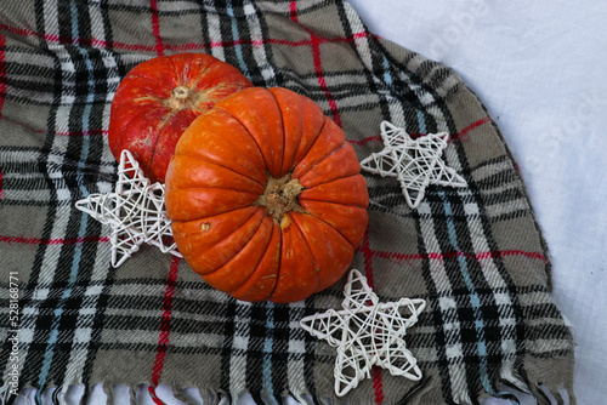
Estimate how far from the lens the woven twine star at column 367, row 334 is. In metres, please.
0.564 metres
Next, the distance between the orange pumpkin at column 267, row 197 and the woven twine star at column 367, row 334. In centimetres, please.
14.9 centimetres
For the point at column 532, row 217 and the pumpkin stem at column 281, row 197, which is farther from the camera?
the point at column 532, row 217
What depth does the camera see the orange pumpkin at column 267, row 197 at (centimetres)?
52.0 centimetres
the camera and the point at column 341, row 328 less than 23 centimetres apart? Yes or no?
no
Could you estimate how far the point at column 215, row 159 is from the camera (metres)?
0.508 metres
